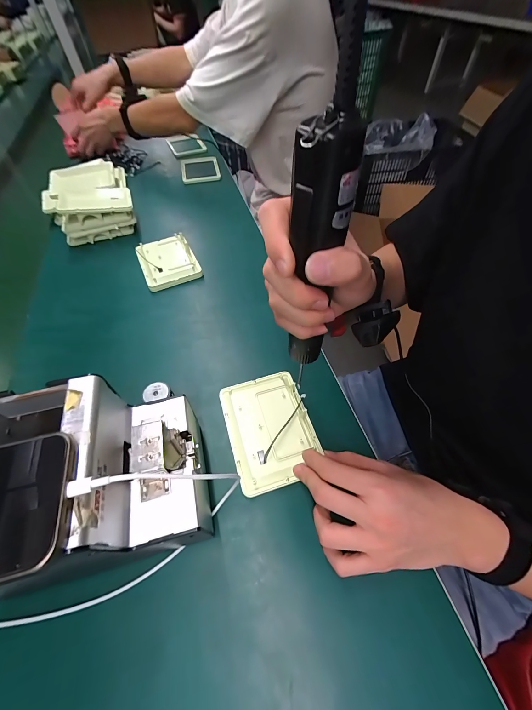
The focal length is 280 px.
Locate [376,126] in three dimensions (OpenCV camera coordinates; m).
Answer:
(0.680, -1.406, 1.732)

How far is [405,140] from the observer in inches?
59.05

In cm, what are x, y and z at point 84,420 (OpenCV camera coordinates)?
(-13.4, 4.9, 20.8)

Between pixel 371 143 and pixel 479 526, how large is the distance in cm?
204.1

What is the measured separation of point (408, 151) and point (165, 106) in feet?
4.646

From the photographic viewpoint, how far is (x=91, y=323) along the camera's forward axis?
0.457 metres

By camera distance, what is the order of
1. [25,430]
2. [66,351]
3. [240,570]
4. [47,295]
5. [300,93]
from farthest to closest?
[300,93] → [47,295] → [66,351] → [240,570] → [25,430]

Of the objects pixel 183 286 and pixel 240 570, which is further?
pixel 183 286

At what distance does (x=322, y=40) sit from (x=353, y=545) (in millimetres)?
979

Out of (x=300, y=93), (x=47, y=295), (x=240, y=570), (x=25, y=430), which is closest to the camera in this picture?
(x=25, y=430)

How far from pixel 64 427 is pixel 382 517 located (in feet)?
0.864

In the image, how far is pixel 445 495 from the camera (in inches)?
10.40

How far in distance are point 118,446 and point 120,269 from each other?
40.2 centimetres

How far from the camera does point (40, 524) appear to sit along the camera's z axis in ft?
1.370

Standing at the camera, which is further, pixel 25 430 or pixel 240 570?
pixel 240 570

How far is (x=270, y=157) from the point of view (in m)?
0.766

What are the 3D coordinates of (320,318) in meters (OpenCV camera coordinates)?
(0.044, -0.029, 0.227)

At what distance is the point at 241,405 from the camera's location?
0.353 meters

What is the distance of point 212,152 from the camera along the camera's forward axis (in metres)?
0.812

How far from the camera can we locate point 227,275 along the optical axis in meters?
0.509

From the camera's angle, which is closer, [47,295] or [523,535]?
[523,535]

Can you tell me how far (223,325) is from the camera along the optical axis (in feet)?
1.472

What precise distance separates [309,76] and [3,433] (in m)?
0.870
